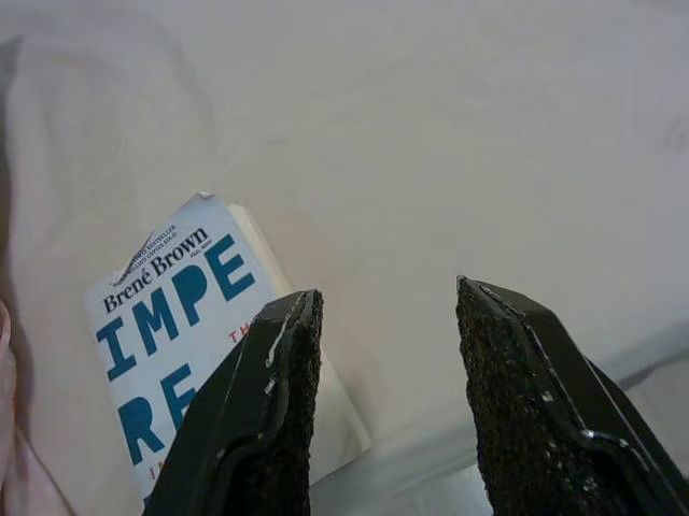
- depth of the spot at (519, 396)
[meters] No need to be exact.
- about 0.07 meters
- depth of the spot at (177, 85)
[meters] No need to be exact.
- about 0.40 meters
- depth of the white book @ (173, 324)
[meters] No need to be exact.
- about 0.29 meters
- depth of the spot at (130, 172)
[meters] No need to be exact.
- about 0.37 meters
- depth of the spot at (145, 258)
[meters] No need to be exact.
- about 0.31 meters
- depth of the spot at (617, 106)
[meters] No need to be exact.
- about 0.32 meters
